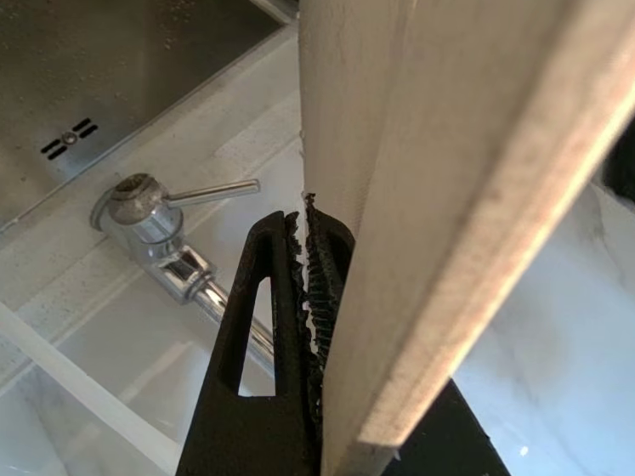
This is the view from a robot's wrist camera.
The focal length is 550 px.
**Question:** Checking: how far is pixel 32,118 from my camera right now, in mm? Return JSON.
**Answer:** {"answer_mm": 431}

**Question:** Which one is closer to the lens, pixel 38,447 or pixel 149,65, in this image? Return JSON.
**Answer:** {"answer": "pixel 38,447"}

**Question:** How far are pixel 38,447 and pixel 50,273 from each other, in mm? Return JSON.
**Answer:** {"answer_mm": 143}

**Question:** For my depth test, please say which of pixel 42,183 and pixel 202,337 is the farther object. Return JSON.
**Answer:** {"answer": "pixel 202,337"}

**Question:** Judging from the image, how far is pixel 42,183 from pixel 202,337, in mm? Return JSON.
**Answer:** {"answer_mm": 188}

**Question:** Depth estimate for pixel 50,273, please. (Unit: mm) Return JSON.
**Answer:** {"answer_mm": 449}

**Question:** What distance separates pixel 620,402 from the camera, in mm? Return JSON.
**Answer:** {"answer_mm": 539}

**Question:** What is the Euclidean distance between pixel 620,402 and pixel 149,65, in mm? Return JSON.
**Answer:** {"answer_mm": 534}

